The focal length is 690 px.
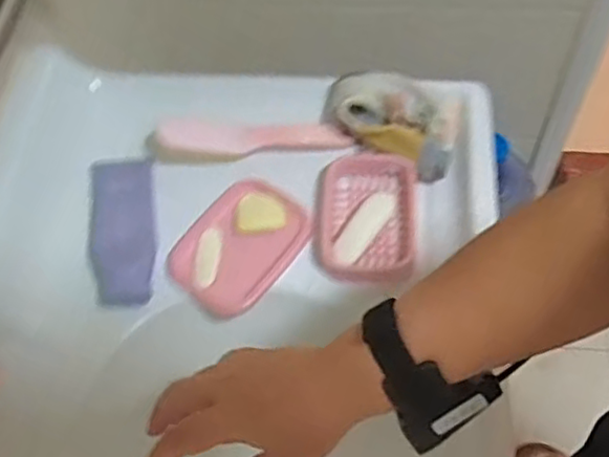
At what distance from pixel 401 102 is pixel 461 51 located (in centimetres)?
56.6

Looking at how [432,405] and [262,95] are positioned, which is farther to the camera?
[262,95]

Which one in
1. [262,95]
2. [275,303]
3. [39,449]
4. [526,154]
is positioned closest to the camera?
[39,449]

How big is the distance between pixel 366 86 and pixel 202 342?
28.5 cm

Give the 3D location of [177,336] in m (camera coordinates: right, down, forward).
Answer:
(-0.112, 0.096, 0.616)

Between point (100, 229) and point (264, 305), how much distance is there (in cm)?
16.9

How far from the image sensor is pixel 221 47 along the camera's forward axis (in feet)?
3.812

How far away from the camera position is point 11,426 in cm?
54.6

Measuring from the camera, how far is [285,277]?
63.9 centimetres

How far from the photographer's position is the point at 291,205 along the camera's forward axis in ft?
2.200

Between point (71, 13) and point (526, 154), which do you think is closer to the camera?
point (71, 13)

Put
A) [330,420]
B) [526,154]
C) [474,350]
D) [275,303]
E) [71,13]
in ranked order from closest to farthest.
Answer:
1. [474,350]
2. [330,420]
3. [275,303]
4. [71,13]
5. [526,154]

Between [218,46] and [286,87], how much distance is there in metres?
0.462

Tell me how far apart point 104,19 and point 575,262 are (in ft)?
3.090

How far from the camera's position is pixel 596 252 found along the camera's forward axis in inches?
13.36

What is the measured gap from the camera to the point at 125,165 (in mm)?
698

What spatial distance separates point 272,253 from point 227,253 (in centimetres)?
4.1

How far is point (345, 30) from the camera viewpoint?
1.141 metres

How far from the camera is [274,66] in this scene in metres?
1.191

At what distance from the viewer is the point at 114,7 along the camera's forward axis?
3.569 ft

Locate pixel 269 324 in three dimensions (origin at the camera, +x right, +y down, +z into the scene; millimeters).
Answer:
(-31, 88, 631)

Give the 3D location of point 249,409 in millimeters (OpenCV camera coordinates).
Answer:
(-34, 112, 430)

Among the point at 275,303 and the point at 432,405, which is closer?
the point at 432,405
